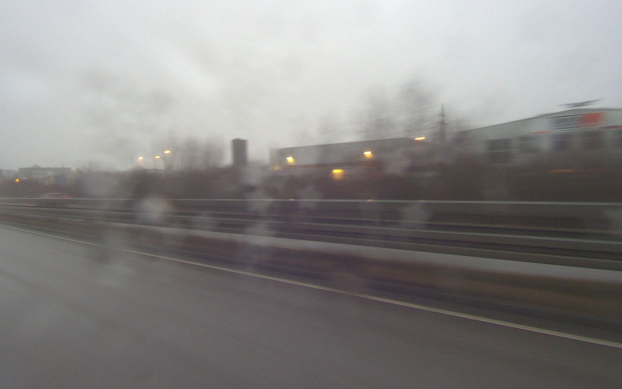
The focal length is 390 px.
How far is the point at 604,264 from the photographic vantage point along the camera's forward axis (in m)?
4.58

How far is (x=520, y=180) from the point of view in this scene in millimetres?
19089

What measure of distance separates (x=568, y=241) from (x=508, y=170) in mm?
18730

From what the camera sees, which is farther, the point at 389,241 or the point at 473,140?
the point at 473,140

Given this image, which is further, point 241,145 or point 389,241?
point 241,145

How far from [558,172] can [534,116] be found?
35.3m

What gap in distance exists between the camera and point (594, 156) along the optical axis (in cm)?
1770

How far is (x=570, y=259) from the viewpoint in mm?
4769

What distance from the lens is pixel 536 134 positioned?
49.4 m

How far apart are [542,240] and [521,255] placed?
306 millimetres

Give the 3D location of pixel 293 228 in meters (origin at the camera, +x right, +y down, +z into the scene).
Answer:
(-0.34, 0.64, 7.40)

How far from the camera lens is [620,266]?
4.50 metres

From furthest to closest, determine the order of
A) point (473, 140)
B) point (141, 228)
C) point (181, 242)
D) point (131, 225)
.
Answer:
point (473, 140) → point (141, 228) → point (131, 225) → point (181, 242)

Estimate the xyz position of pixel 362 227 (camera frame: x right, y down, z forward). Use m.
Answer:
(0.84, 0.54, 6.50)

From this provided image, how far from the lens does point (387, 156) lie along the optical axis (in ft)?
86.5

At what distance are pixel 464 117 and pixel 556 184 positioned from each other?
8531 mm

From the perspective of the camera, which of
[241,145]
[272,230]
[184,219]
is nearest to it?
[272,230]

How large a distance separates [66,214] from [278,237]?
11.1 meters

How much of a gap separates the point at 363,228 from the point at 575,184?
14176mm

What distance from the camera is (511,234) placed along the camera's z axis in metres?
5.53

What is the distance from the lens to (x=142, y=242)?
10.3 m

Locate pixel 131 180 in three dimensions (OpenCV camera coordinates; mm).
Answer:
(-20335, -1488, 42301)
